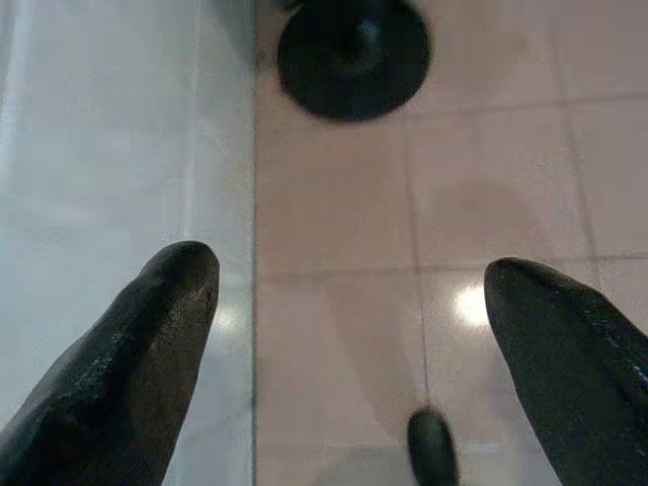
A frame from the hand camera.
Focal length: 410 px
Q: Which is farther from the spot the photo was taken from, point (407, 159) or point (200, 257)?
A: point (407, 159)
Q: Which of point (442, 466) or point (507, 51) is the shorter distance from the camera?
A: point (442, 466)
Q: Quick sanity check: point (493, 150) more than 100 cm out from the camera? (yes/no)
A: no
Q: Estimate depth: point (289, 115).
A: 80.8 cm
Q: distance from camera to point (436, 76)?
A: 78.4 cm
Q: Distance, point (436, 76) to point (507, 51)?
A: 14.4 cm
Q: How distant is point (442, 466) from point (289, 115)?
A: 65.8 cm
